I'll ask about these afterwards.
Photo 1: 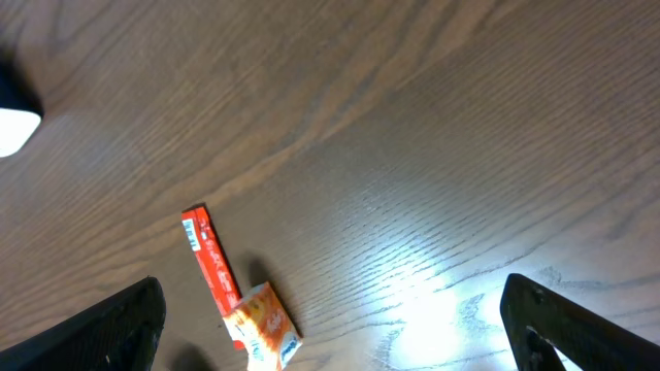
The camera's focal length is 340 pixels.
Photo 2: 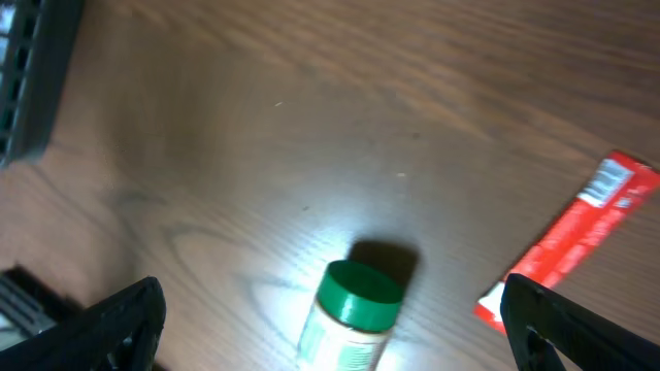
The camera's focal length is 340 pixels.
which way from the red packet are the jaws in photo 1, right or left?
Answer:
right
